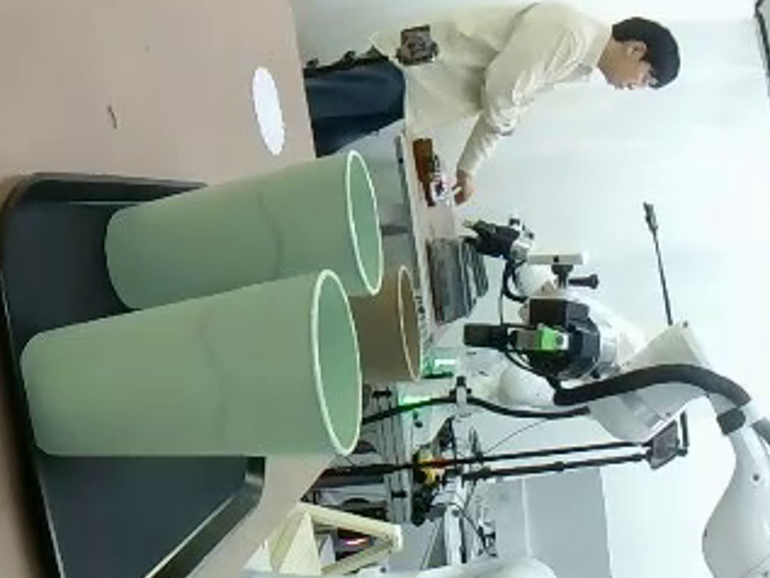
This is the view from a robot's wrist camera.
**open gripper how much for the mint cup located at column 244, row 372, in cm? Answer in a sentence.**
The mint cup located at column 244, row 372 is roughly 7.1 centimeters across.

